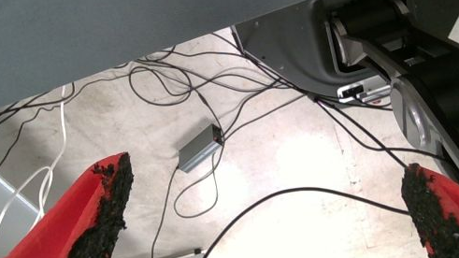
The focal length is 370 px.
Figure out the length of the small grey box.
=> ~0.24 meters
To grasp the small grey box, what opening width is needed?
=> ~0.10 meters
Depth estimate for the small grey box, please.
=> ~1.56 meters
